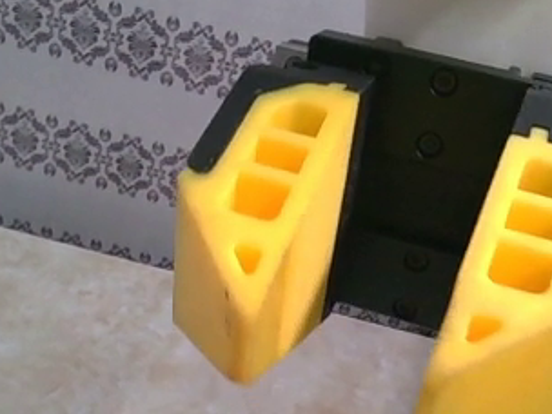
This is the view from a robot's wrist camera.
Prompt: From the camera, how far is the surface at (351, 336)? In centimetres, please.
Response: 70.7 cm

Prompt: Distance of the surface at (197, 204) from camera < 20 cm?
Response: Yes

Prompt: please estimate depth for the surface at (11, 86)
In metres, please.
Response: 0.798 m

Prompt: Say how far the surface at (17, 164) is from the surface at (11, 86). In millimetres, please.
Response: 87 mm

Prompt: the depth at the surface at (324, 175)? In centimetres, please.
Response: 13.6 cm

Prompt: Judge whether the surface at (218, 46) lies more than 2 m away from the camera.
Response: No

